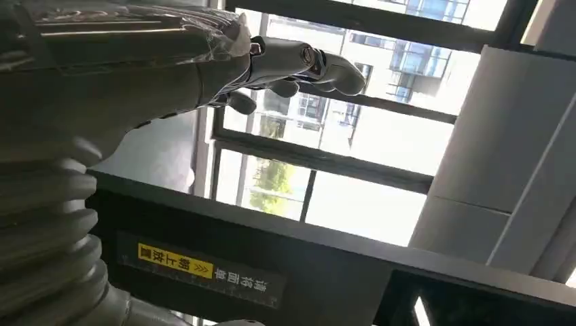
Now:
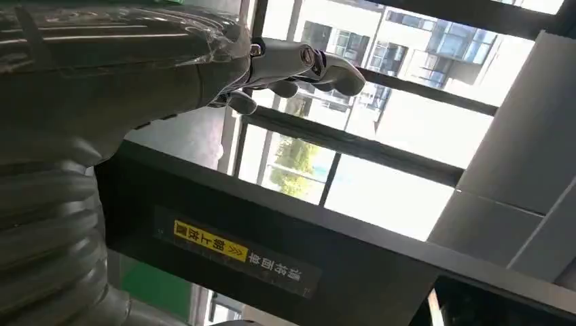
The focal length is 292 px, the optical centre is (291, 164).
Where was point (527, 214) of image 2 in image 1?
[495, 213]
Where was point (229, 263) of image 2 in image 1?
[196, 282]
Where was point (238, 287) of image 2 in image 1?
[207, 306]
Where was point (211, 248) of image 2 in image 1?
[177, 268]
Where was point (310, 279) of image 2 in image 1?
[276, 288]
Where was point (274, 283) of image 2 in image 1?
[242, 297]
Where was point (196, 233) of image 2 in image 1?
[161, 255]
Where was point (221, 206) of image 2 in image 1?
[183, 224]
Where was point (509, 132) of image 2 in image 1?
[470, 138]
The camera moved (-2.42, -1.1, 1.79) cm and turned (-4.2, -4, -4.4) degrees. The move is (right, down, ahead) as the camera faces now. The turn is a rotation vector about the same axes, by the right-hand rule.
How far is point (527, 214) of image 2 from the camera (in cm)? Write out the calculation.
In image 1: (495, 213)
Lens distortion: small
Corrected for the turn = (495, 213) rotated by (4.2, 4, 4.4) degrees = (520, 210)
Parallax in x = 520 − 527 = -7 px, too small to triangulate
Depth by eye ≈ 191.8 cm
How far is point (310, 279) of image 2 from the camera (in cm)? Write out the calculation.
In image 1: (276, 288)
Lens distortion: small
Corrected for the turn = (276, 288) rotated by (4.2, 4, 4.4) degrees = (288, 263)
Parallax in x = 288 − 310 = -22 px
Pixels from centre = 288 − 291 = -3 px
Depth = (focal length × move right − pixels from centre × move ahead) ÷ parallax = (292 × (-2.42) − (-3) × 1.79) ÷ (-22) = (-706.64 − (-5.37)) ÷ (-22) = -701.27 ÷ (-22) = 31.9 cm
